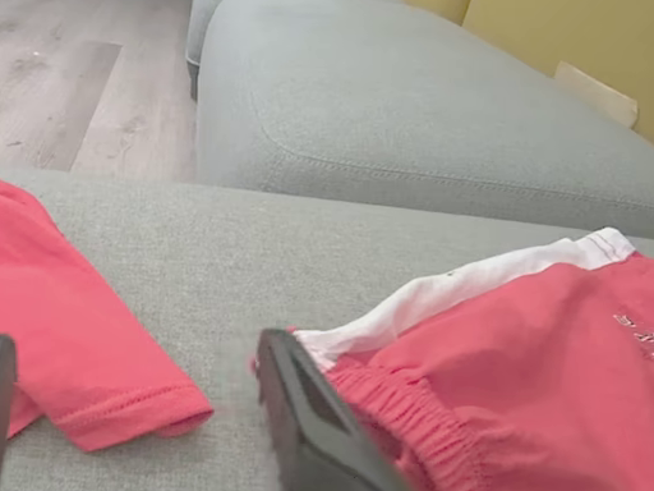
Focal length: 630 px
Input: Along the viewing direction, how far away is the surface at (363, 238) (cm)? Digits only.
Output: 43.1
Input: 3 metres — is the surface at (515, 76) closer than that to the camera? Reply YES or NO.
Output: YES.
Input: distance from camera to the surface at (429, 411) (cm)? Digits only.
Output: 20.7
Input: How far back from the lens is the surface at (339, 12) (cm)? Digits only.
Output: 130.1
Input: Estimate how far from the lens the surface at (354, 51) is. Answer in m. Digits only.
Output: 1.010
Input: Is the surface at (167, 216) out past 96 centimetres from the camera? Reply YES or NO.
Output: NO.
